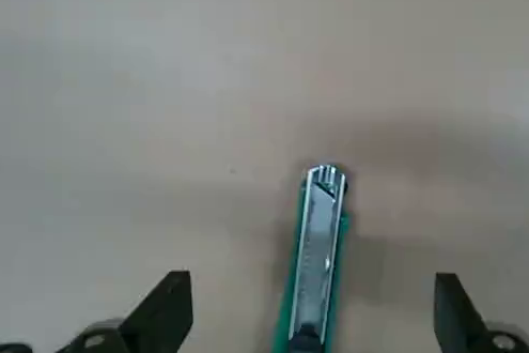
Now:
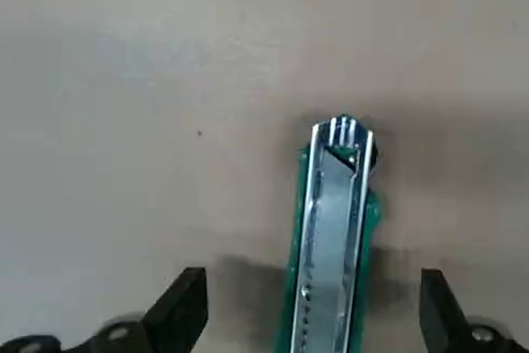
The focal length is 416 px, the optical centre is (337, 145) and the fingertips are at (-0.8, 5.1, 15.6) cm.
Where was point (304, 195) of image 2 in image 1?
[302, 214]
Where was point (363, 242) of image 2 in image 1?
[339, 242]
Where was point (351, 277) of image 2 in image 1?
[331, 264]
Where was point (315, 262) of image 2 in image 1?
[309, 252]
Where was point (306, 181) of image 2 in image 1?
[303, 205]
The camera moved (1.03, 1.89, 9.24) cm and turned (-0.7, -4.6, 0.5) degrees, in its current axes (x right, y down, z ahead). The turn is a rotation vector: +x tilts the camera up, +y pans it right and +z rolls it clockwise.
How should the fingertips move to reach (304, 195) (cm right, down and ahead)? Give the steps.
Same point in image 1: (302, 214)
Lens distortion: small
Without the rotation = (302, 214) rotated by (0.7, 4.6, -0.5) degrees = (336, 209)
Parallax in x = 336 - 304 = 32 px
Pixels from centre = 336 - 337 = -1 px
Depth = (focal length * move right - pixels from centre * move ahead) / parallax = (416 * 1.03 - (-1) * 9.24) / 32 = (428.48 - (-9.24)) / 32 = 437.72 / 32 = 13.7 cm
Right of the camera = (x - centre x) * depth / focal length = (304 - 337) * 13.7 / 416 = -1.1 cm
Down from the camera = (y - centre y) * depth / focal length = (195 - 145) * 13.7 / 416 = 1.6 cm
Offset = (right, down, depth) - fingertips = (-1.1, 1.6, 13.7) - (-0.8, 5.1, 15.6) = (-0.3, -3.5, -1.9) cm
Between the fingers? no
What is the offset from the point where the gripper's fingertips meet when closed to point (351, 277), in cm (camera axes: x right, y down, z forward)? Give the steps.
Same point in image 1: (331, 264)
Lens distortion: small
Without the rotation = (331, 264) rotated by (0.7, 4.6, -0.5) degrees = (365, 259)
Parallax in y = 259 - 277 = -18 px
Pixels from centre = 259 - 145 = 114 px
Depth = (focal length * move down - pixels from centre * move ahead) / parallax = (416 * 1.89 - 114 * 9.24) / (-18) = (786.24 - 1053.36) / (-18) = -267.12 / (-18) = 14.8 cm
Right of the camera = (x - centre x) * depth / focal length = (351 - 337) * 14.8 / 416 = 0.5 cm
Down from the camera = (y - centre y) * depth / focal length = (277 - 145) * 14.8 / 416 = 4.7 cm
Offset = (right, down, depth) - fingertips = (0.5, 4.7, 14.8) - (-0.8, 5.1, 15.6) = (1.3, -0.4, -0.8) cm
Between the fingers? yes
